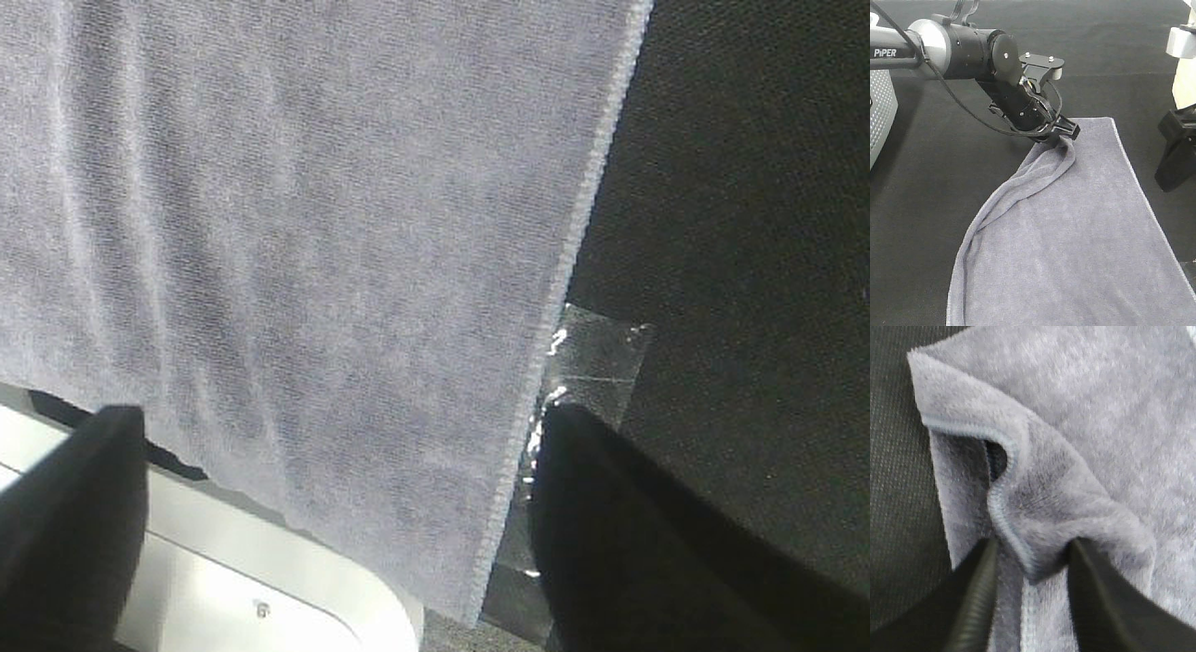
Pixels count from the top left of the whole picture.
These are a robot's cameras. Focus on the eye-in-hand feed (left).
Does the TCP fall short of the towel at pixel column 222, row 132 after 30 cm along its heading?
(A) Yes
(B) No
B
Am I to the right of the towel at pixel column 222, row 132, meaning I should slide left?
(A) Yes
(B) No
A
